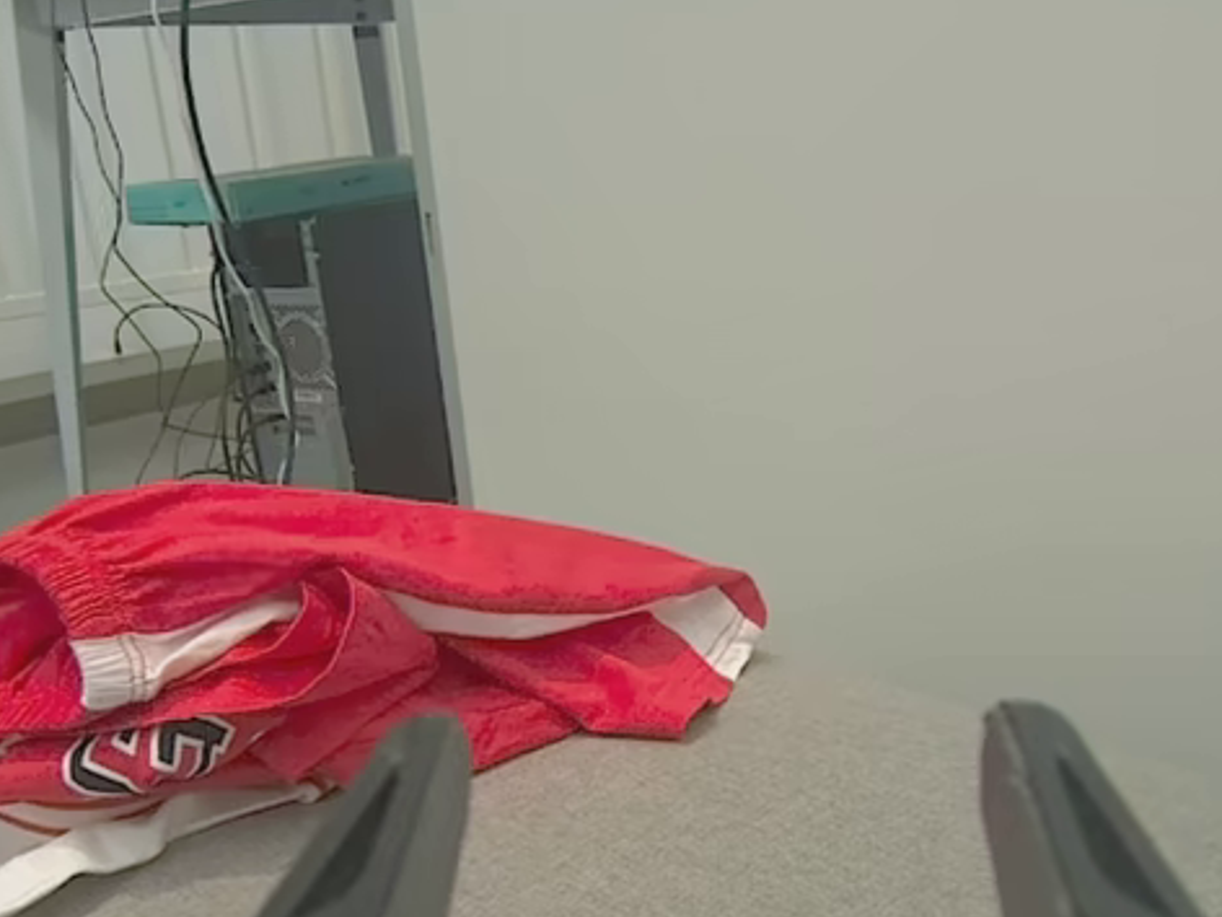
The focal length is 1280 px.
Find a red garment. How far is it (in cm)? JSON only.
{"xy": [182, 643], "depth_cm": 37.4}
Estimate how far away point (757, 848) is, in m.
0.388
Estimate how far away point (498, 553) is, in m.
0.460
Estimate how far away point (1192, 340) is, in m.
0.659
